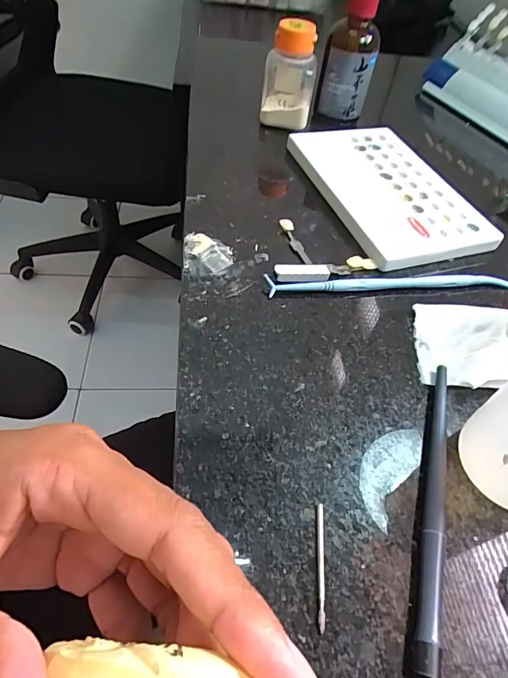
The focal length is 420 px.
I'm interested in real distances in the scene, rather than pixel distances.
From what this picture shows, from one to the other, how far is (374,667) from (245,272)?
19.0cm

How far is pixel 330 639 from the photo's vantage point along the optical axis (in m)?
0.14

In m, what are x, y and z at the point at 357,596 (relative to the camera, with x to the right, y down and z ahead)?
(0.037, 0.093, 0.152)

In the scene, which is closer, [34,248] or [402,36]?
[402,36]

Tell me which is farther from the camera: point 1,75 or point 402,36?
point 1,75

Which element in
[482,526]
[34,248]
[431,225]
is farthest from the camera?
[34,248]

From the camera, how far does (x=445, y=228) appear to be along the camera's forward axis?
0.28m

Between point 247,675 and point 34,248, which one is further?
point 34,248

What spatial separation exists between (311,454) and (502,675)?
0.10 metres

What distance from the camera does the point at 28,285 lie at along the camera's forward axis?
1.28 m

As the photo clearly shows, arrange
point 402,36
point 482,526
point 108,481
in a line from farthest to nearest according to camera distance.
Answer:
point 402,36 > point 482,526 > point 108,481

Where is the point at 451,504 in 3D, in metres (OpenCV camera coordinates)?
(0.082, 0.069, 0.176)

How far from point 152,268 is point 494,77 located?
1001mm

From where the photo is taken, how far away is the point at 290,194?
418 mm

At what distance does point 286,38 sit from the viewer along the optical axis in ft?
1.10

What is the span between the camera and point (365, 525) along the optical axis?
0.17 meters

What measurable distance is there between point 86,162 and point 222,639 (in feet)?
3.55

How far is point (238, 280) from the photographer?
246mm

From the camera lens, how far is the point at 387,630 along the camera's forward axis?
0.481ft

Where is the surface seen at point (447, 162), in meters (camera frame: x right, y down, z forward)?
(0.239, -0.218, 0.521)

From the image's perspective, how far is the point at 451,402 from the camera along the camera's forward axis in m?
0.21

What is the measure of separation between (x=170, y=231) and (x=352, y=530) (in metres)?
1.33

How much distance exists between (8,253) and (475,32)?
123.8 centimetres
